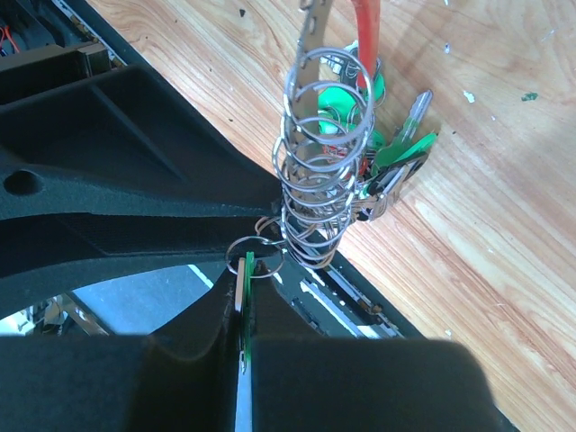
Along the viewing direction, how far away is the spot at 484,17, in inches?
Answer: Roughly 7.0 in.
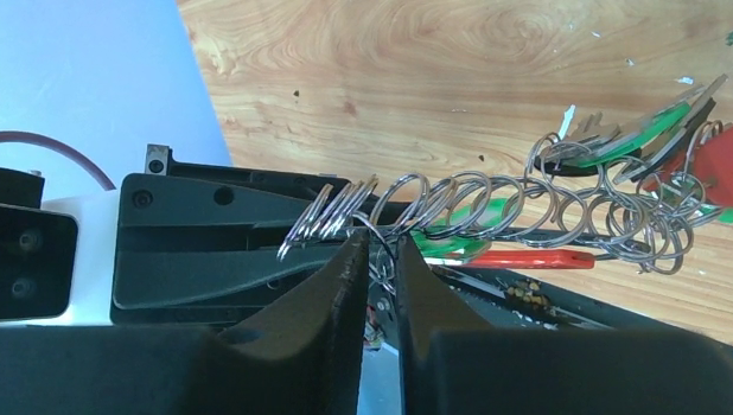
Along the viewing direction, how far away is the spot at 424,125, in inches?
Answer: Roughly 14.5 in.
